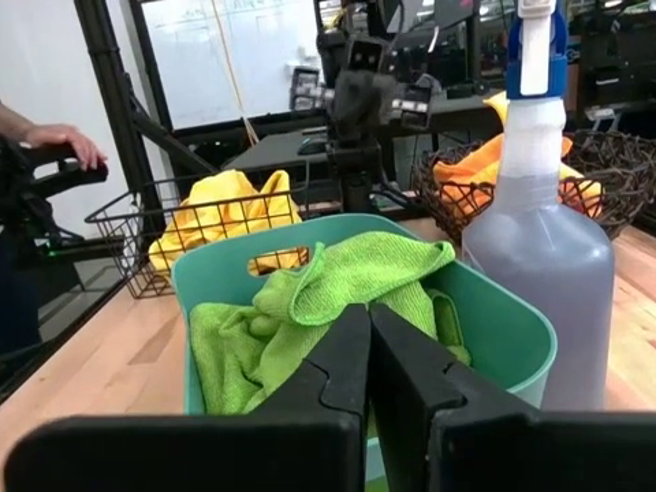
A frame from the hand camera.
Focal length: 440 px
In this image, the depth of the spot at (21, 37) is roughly 2.90 metres.
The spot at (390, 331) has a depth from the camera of 0.09 metres.
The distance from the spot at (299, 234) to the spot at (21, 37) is 3.46 metres.
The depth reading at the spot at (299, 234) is 0.41 metres.
